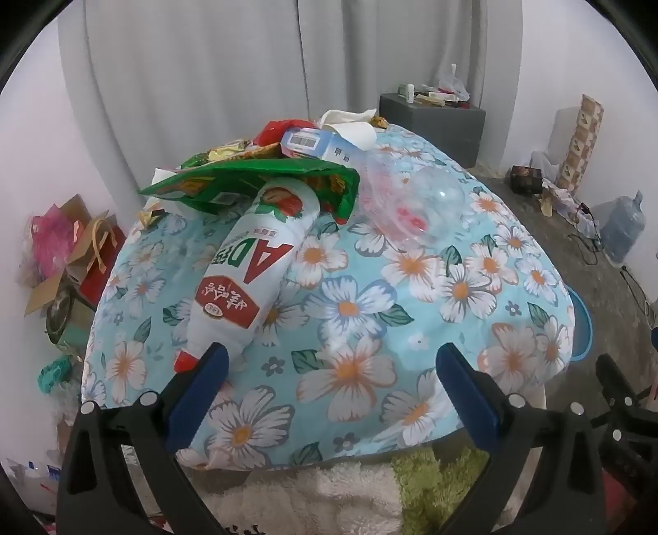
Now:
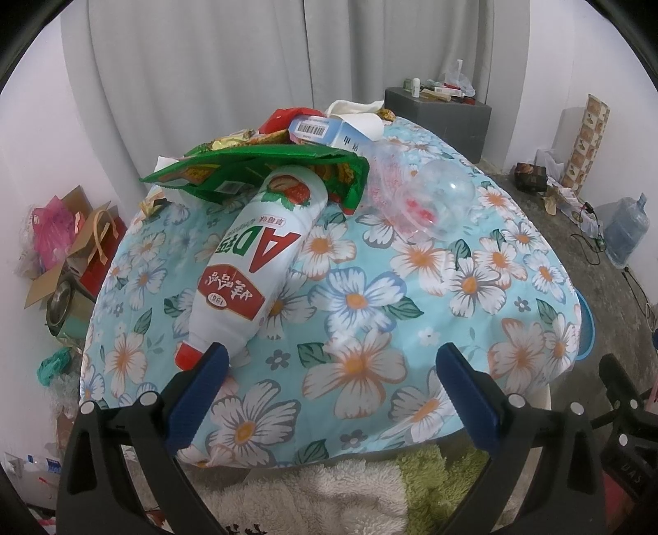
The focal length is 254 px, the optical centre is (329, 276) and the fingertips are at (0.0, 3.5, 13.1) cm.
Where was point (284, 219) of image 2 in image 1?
[277, 231]
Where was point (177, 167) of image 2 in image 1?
[173, 181]
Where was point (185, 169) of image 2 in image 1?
[181, 182]
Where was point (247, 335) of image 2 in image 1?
[243, 342]
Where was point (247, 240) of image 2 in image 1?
[241, 251]
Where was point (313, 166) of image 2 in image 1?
[306, 177]
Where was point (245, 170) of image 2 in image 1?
[239, 181]
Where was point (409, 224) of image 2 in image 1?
[400, 232]
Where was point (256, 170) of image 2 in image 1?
[250, 181]
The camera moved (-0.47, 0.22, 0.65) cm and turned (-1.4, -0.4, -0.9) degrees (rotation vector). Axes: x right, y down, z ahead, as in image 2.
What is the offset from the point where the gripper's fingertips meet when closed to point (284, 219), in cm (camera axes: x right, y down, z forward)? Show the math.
Match in image 1: (277, 231)
Lens distortion: small
Without the rotation = (277, 231) rotated by (1.4, 0.4, 0.9) degrees = (279, 224)
Parallax in x = 279 - 284 = -5 px, too small to triangulate
Estimated depth ≈ 19.0 cm
Right of the camera ≈ -3.5 cm
Down from the camera ≈ -4.4 cm
From the fingertips = (right, down, depth) - fingertips = (-3.5, -4.4, 19.0) - (0.0, 3.5, 13.1) = (-3.5, -7.9, 5.9) cm
Between the fingers? no
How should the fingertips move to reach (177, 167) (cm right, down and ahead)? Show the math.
Match in image 1: (173, 181)
Lens distortion: too large to triangulate
Estimated depth ≈ 20.9 cm
Right of the camera ≈ -15.6 cm
Down from the camera ≈ -11.2 cm
From the fingertips = (right, down, depth) - fingertips = (-15.6, -11.2, 20.9) - (0.0, 3.5, 13.1) = (-15.6, -14.7, 7.8) cm
Between the fingers? no
